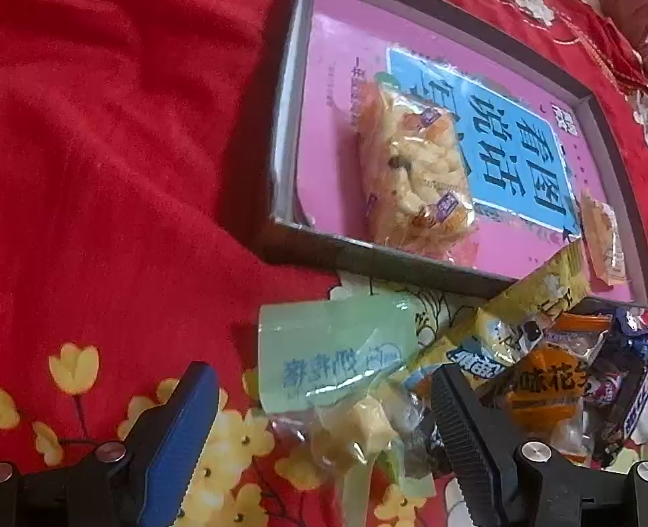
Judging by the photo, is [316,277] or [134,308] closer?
[134,308]

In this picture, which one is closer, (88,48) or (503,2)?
(88,48)

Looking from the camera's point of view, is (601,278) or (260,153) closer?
(260,153)

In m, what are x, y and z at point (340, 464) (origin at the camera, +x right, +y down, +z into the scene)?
(0.006, 0.076, 0.143)

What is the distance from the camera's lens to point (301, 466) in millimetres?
147

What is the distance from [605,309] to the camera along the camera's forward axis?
8.68 inches

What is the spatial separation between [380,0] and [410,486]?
318mm

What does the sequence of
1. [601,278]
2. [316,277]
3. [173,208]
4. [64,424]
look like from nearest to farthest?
[64,424] → [173,208] → [316,277] → [601,278]

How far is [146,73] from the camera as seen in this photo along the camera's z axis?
18.5 centimetres

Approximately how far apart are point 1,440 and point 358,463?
0.140 m

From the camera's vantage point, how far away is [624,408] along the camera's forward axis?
0.201 m

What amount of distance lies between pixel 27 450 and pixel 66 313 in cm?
5.6

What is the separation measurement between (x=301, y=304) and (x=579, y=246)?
0.131 m

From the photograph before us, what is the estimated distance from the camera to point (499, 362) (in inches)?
6.63

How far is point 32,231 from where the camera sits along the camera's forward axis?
130 millimetres

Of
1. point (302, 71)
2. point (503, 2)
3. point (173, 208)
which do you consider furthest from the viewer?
point (503, 2)

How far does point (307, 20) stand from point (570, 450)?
0.297 meters

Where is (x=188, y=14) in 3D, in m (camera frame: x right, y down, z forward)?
(-0.077, -0.140, 0.192)

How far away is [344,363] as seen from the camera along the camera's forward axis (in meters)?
0.163

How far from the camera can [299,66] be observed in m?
0.219

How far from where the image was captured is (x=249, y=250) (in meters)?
0.167

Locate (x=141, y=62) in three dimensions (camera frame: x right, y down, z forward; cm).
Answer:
(-9.9, -10.8, 18.7)

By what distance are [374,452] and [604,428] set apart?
172mm
